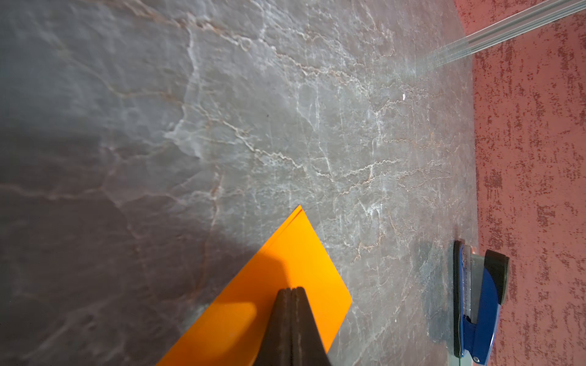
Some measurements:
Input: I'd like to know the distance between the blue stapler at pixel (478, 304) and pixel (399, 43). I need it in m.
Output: 0.356
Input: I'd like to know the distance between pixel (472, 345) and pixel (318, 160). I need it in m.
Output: 0.380
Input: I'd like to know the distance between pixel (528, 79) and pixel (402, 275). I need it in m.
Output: 0.605
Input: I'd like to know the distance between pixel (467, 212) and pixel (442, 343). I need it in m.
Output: 0.263
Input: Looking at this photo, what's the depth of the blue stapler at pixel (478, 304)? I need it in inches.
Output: 11.8
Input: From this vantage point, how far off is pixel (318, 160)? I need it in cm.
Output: 12.1
